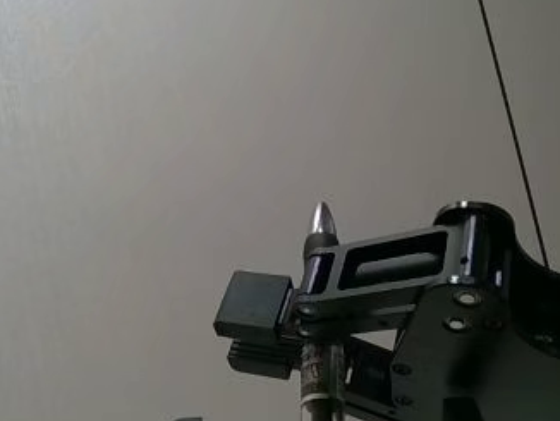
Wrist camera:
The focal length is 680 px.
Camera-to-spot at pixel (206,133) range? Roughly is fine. It's 42 cm away.
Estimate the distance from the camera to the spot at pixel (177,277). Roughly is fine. Its depth is about 39 cm.
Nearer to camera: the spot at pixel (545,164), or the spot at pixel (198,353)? The spot at pixel (198,353) is in front.
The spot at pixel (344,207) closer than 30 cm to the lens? No.
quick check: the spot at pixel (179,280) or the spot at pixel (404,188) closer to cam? The spot at pixel (179,280), I think.
